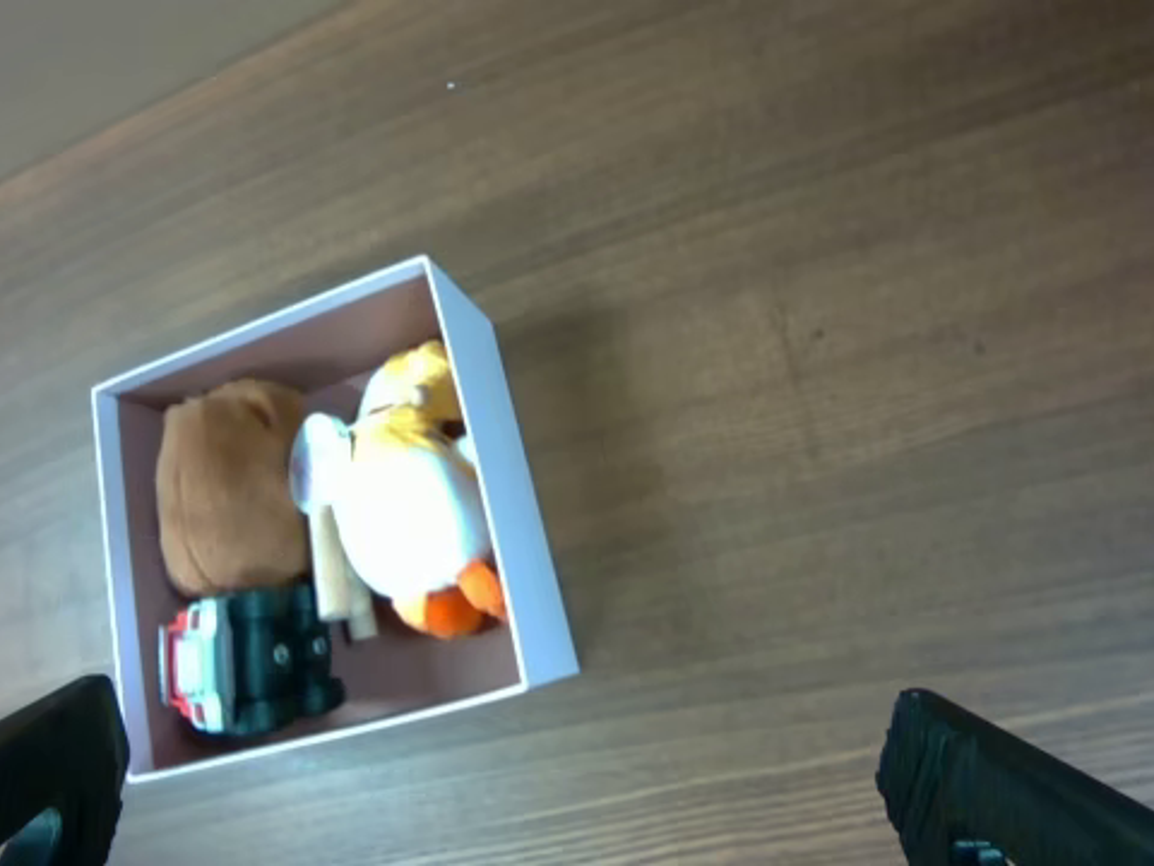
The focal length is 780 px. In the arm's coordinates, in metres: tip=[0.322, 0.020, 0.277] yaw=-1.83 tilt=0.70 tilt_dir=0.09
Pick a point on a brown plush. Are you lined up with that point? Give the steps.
Brown plush: pixel (232, 520)
Where the gripper would land if lowered straight down: (689, 638)
Offset right in the image ≈ -0.200 m
Offset up in the image ≈ 0.052 m
Image right, in the arm's axes = (cos(yaw), sin(yaw)) = (cos(-1.83), sin(-1.83)) = (-0.256, -0.967)
Image up, in the arm's axes = (-sin(yaw), cos(yaw)) = (0.967, -0.256)
Move = offset right × image right + offset up × image up = -0.200 × (-0.256, -0.967) + 0.052 × (0.967, -0.256) = (0.101, 0.180) m
Goal = tip + move = (0.322, 0.020) + (0.101, 0.180) = (0.423, 0.200) m
Distance to move = √(0.101² + 0.180²) = 0.206 m
Lined up (within 0.02 m)? 0.206 ≥ 0.02, so no
